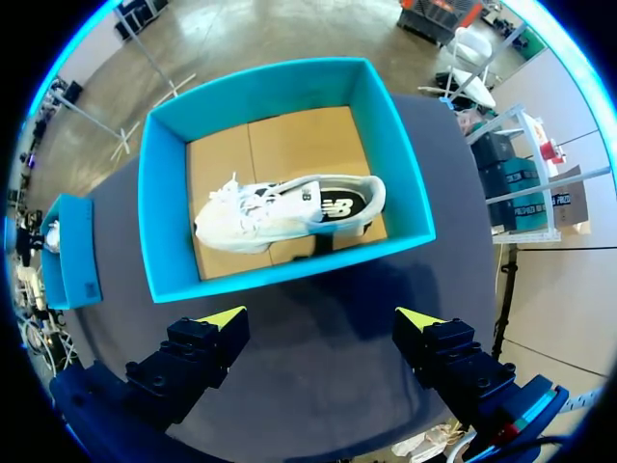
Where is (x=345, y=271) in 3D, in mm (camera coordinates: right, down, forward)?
(42, 60, 353)

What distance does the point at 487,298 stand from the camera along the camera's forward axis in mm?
385

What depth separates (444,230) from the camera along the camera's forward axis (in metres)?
0.377

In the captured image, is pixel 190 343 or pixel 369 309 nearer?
pixel 190 343

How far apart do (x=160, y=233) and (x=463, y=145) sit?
0.671 metres

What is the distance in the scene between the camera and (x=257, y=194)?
0.261 m

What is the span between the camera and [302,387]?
336 millimetres

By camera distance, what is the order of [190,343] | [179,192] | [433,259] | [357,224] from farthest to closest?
[433,259] > [179,192] > [357,224] > [190,343]

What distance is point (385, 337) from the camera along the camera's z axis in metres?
0.355

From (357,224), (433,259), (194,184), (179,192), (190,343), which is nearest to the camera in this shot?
(190,343)

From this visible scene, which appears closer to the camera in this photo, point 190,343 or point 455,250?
point 190,343

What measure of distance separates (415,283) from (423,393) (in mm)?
318

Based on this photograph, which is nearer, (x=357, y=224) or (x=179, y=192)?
(x=357, y=224)

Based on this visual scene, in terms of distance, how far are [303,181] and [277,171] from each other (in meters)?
0.121

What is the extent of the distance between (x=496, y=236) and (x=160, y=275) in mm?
1702

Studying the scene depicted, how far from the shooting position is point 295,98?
0.307 meters

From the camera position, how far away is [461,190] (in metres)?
0.387

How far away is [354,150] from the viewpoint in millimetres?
359

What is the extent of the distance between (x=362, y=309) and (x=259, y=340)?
20.3 centimetres

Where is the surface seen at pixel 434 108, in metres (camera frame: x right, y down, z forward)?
(0.294, -0.337, 0.393)

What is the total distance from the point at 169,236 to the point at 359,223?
28.8cm

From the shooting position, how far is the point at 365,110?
0.298 m

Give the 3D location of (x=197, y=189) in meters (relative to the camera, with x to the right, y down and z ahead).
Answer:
(-0.238, -0.091, 0.328)
